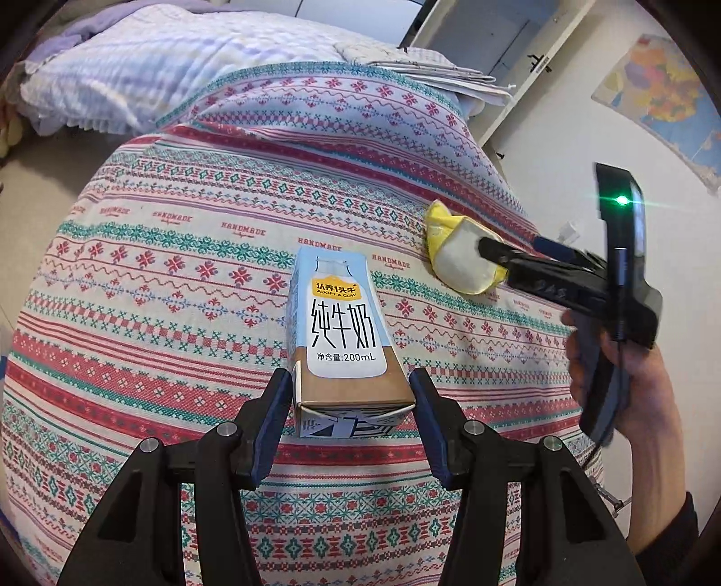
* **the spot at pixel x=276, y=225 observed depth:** 10 inches
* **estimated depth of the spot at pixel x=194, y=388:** 6 inches
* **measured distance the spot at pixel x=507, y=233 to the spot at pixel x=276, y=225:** 16 inches
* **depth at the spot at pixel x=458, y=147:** 11 inches
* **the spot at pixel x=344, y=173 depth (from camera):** 13 inches
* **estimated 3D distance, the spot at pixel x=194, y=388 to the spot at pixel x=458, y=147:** 14 inches
